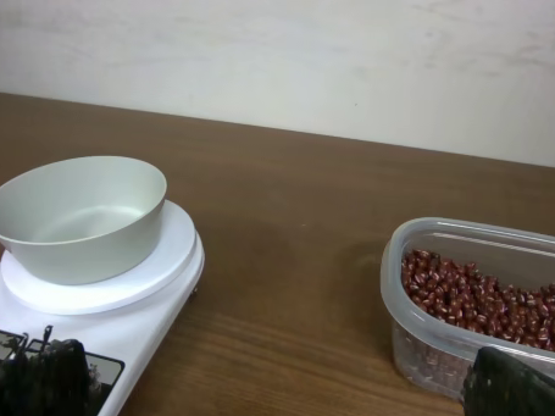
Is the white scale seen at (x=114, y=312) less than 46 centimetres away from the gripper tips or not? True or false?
True
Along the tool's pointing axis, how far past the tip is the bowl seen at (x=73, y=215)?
~22.9 centimetres
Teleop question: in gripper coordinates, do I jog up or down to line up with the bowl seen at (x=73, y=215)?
Down
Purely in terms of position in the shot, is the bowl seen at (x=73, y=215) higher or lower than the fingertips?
Higher
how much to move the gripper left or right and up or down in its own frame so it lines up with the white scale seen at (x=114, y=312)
Left: 11.8 centimetres, then down: 10.2 centimetres
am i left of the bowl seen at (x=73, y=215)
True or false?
False
